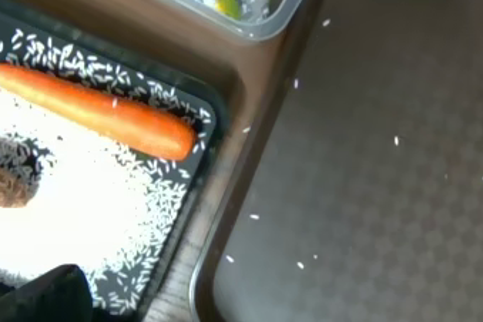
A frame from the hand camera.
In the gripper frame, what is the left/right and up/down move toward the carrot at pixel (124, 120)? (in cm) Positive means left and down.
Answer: 11.9, 5.7
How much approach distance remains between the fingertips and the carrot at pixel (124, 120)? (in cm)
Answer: 19.7
